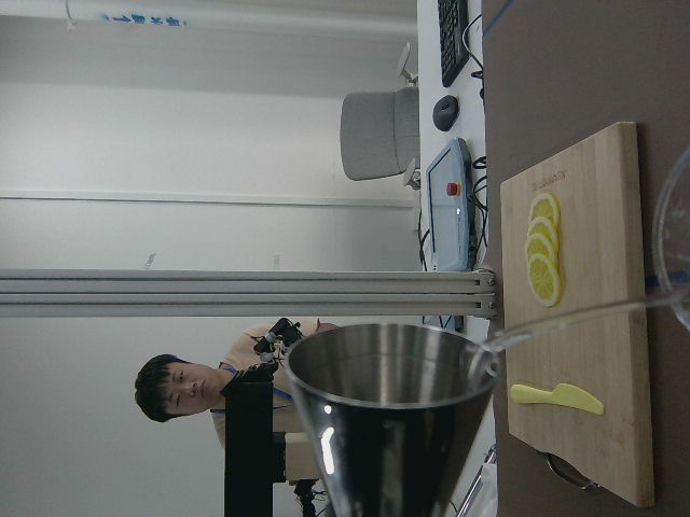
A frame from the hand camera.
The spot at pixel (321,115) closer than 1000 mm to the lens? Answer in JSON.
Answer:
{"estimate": false}
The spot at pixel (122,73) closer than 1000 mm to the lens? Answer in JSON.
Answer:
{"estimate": false}
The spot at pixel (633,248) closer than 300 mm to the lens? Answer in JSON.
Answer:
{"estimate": false}
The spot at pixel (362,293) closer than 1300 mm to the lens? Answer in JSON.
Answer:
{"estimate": true}
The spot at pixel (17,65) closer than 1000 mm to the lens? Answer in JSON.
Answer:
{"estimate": false}
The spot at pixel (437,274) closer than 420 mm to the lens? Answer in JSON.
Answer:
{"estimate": false}
